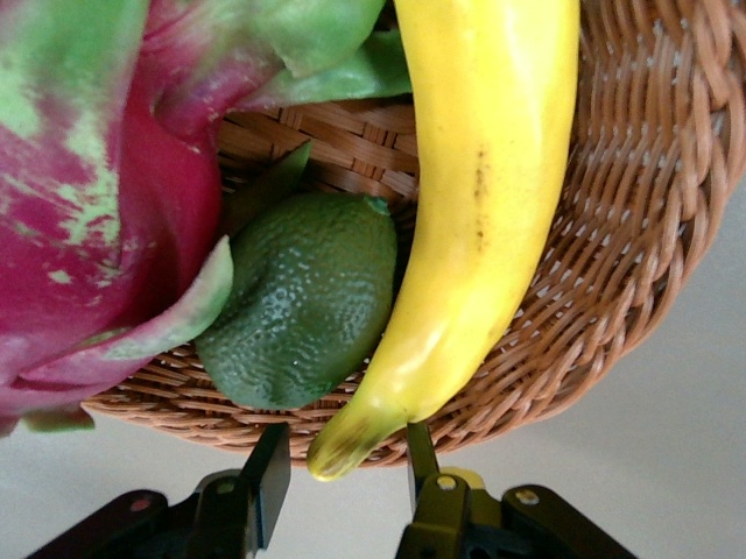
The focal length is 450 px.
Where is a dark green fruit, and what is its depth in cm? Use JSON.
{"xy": [303, 296], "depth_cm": 13.9}
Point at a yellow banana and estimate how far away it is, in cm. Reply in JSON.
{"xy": [478, 210], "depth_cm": 11.9}
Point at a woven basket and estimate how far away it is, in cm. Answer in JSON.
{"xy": [628, 232], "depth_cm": 12.9}
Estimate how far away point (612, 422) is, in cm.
24.3
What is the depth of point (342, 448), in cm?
14.9
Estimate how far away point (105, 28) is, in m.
0.080
